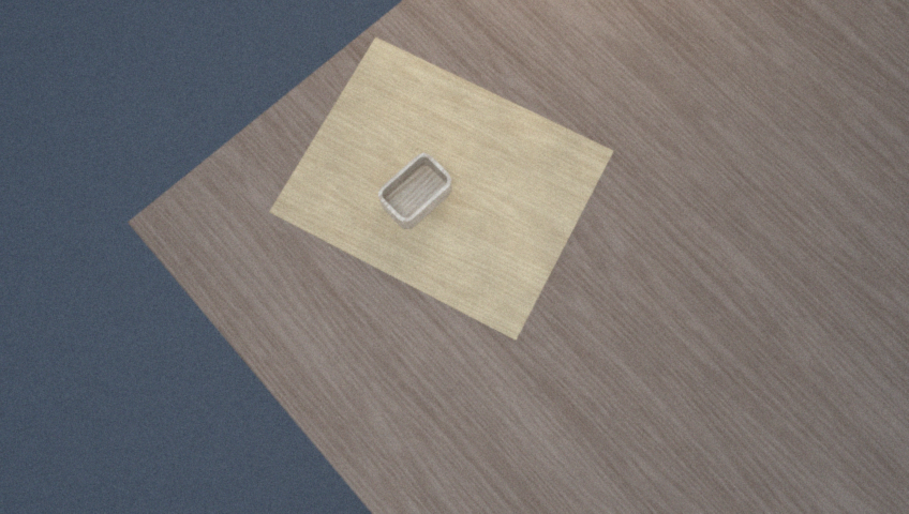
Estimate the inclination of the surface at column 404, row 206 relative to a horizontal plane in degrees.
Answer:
0
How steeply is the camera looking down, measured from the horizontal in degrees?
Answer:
76
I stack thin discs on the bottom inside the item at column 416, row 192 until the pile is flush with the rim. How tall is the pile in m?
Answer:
0.031
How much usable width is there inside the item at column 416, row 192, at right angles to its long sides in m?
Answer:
0.048
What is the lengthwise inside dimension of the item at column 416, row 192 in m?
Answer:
0.076
